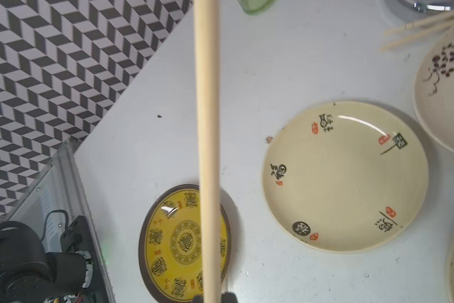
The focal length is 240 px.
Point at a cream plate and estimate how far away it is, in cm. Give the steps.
Location: (346, 167)
Opposite edges: (345, 102), (345, 252)
Apparent size = 252 - 102 = 150 px
Physical size: about 15.2 cm
Distance = focal length * physical size / apparent size = 240 * 15.2 / 150 = 24.3 cm
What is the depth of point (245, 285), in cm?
27.8
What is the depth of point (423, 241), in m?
0.216
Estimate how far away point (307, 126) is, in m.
0.288
